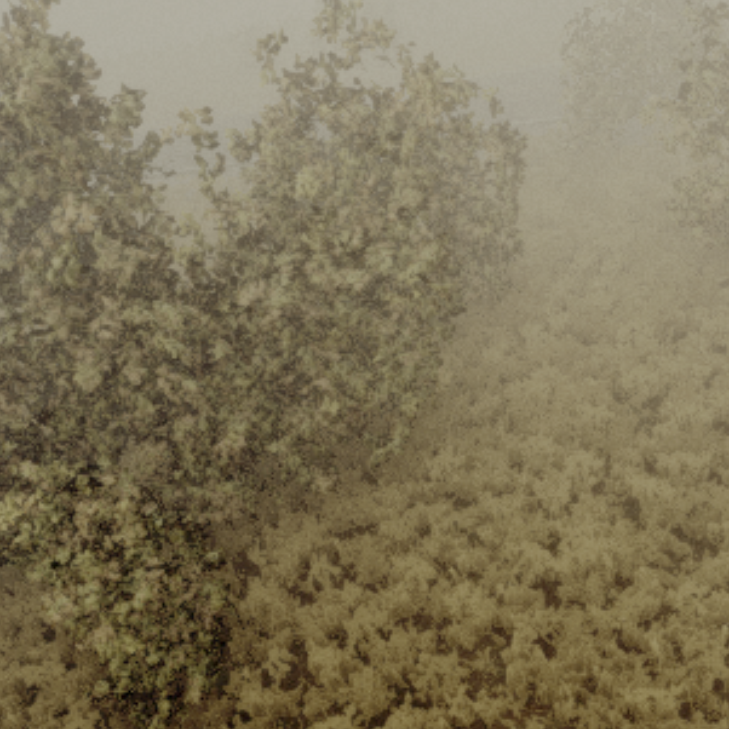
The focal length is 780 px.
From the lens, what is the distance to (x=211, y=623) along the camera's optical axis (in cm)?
763

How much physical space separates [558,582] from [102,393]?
21.0 feet

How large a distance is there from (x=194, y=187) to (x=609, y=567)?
1980 centimetres

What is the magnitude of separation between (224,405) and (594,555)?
15.7ft

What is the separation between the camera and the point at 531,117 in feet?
82.7

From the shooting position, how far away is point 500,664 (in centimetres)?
821

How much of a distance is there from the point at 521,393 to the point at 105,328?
6.14 metres

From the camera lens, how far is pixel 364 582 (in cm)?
949

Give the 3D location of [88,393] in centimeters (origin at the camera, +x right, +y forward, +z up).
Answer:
(-336, 950, -41)

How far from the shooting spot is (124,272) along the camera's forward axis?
883 cm

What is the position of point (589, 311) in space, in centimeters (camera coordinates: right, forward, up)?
(394, 1368, 85)

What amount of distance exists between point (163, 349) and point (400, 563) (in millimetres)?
3738

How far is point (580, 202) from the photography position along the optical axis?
18.4m

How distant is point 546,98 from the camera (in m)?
26.5

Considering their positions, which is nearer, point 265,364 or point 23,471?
point 23,471

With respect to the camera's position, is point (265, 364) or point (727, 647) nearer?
point (727, 647)

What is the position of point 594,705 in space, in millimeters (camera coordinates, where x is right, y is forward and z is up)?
(2294, 7325, -3419)

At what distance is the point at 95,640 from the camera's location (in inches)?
307

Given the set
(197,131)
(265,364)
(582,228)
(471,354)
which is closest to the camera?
(197,131)

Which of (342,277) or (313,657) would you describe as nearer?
(313,657)

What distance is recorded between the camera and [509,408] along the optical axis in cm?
1162

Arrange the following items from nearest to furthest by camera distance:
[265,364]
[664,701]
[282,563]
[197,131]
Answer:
[664,701] → [197,131] → [282,563] → [265,364]
